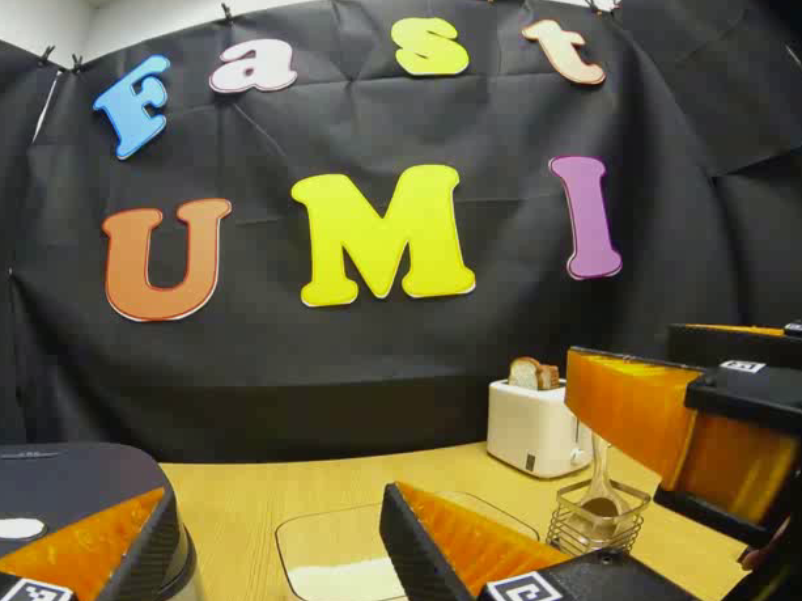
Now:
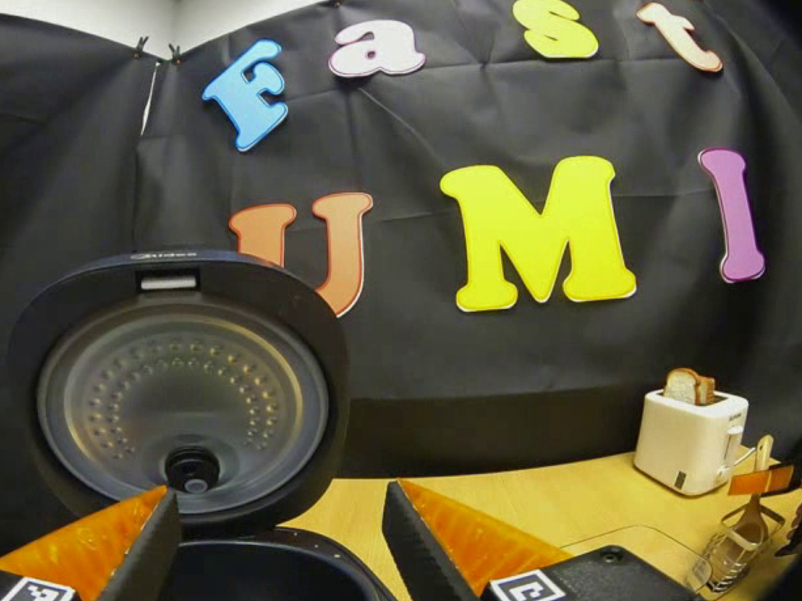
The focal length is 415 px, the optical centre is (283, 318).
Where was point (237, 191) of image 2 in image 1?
[112, 196]
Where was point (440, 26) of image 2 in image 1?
[318, 46]
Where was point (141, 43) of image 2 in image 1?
[48, 52]
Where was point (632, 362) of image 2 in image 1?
[473, 352]
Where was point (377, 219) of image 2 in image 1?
[234, 223]
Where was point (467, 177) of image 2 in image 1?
[317, 185]
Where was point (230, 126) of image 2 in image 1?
[114, 135]
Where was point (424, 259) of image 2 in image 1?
[275, 259]
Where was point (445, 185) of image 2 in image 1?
[295, 192]
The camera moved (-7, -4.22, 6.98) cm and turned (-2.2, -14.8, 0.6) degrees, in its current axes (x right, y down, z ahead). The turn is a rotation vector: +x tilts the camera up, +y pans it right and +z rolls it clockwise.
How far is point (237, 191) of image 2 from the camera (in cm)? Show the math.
In image 1: (112, 196)
Lens distortion: too large to triangulate
Estimated depth ~ 90.2 cm
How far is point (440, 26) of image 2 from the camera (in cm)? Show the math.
In image 1: (318, 46)
Lens distortion: too large to triangulate
Estimated depth ~ 63.7 cm
